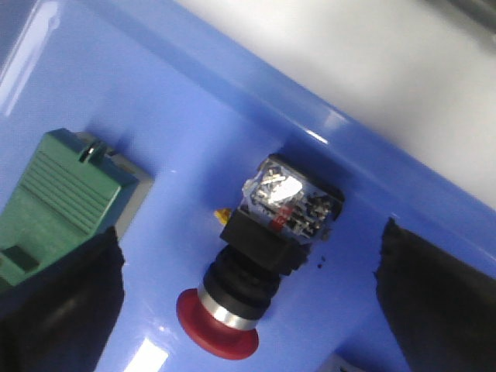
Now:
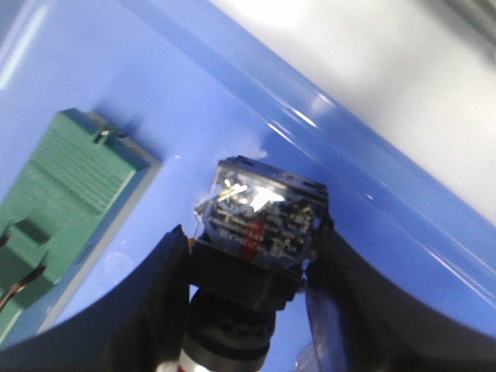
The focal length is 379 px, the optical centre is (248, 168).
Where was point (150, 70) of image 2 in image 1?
[140, 87]
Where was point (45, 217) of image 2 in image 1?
[34, 242]
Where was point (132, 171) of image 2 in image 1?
[118, 189]
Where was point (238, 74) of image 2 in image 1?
[223, 81]
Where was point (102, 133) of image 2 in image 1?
[89, 151]
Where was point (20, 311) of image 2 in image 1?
hidden
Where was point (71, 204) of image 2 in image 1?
[60, 227]
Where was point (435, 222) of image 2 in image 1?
[449, 226]
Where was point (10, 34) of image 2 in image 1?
[4, 62]
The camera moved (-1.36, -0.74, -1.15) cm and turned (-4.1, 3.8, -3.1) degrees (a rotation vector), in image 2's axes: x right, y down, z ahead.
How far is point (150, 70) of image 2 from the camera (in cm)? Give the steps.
Match in image 1: (140, 87)
Lens distortion: small
Corrected for the turn = (140, 87) rotated by (4.1, -3.8, 3.1) degrees = (115, 49)
Disparity in x = 115 - 150 = -35 px
Pixels from centre = 115 - 248 = -133 px
Depth = (focal length * move right - pixels from centre * move ahead) / disparity = (379 * (-1.36) - (-133) * (-1.15)) / (-35) = (-515.44 - 152.95) / (-35) = -668.39 / (-35) = 19.1 cm
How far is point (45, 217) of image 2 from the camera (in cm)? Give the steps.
Match in image 1: (34, 242)
Lens distortion: small
Corrected for the turn = (34, 242) rotated by (4.1, -3.8, 3.1) degrees = (-1, 204)
Disparity in x = -1 - 45 = -46 px
Pixels from centre = -1 - 248 = -249 px
Depth = (focal length * move right - pixels from centre * move ahead) / disparity = (379 * (-1.36) - (-249) * (-1.15)) / (-46) = (-515.44 - 286.35) / (-46) = -801.79 / (-46) = 17.4 cm
